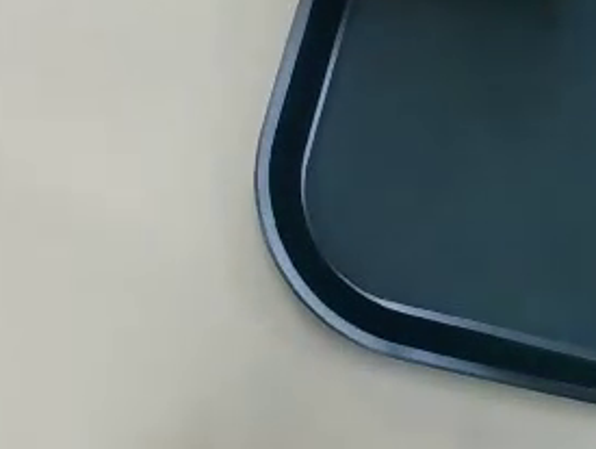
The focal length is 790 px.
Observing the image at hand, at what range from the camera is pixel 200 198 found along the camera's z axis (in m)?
0.259

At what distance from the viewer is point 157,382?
0.253 metres

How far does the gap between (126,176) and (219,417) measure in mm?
85

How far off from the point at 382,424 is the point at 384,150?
89 millimetres

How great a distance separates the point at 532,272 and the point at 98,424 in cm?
15.3

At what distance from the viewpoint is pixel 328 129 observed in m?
0.256

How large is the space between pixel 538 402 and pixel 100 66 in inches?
7.40

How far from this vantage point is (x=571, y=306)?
24.8 cm

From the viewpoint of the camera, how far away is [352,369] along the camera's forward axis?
0.827ft

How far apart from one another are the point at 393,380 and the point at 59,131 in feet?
0.461

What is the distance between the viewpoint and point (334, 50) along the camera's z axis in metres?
0.259

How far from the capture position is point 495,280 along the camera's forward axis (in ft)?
0.820

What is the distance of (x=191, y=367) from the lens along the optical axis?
0.253 meters

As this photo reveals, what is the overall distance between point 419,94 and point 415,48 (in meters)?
0.016

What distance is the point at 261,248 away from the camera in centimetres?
25.6

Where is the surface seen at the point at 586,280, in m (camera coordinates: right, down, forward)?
(0.096, 0.019, 0.249)

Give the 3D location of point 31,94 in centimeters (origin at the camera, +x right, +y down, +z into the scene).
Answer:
(-9.4, -4.5, 26.4)

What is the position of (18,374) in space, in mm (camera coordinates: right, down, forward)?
(-96, 50, 254)
